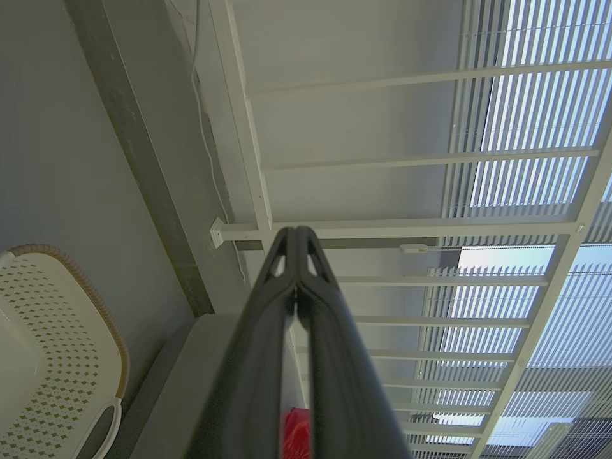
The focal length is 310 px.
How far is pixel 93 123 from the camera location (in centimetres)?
57.4

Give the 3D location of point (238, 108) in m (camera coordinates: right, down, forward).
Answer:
(-0.161, -0.291, 0.721)

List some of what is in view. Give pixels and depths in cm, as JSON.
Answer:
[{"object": "basket", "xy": [68, 332], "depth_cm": 44.3}]

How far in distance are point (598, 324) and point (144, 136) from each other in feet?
5.38

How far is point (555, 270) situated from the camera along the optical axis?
914 millimetres

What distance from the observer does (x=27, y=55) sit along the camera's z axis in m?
0.44

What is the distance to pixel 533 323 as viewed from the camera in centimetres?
102.3

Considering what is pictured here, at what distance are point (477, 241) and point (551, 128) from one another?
0.37 metres

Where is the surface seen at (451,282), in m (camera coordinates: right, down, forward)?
(0.454, 0.167, 1.009)

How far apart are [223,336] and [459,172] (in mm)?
778

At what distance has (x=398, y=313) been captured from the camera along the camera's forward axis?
1.26m

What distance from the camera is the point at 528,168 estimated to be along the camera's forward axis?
0.86 m

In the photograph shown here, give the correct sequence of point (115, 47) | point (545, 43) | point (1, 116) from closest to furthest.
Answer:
point (1, 116) → point (115, 47) → point (545, 43)

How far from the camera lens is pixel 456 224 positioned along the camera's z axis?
855mm

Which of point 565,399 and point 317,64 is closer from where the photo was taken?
point 317,64

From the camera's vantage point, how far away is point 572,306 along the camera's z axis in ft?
3.80

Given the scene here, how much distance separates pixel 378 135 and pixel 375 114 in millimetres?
68

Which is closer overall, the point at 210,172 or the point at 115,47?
the point at 115,47
